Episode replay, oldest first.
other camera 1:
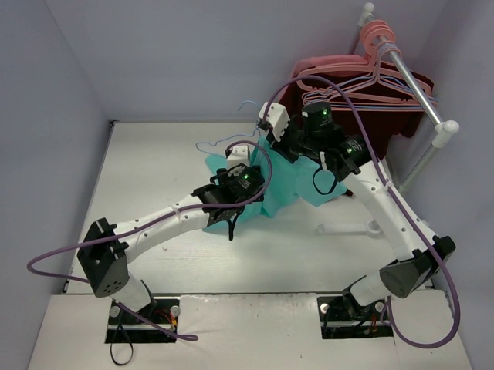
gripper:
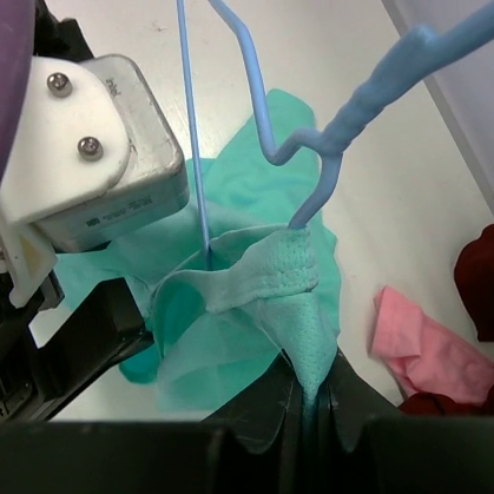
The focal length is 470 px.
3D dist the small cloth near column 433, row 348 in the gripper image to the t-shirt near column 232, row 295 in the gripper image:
402 mm
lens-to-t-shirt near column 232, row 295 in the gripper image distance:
140 mm
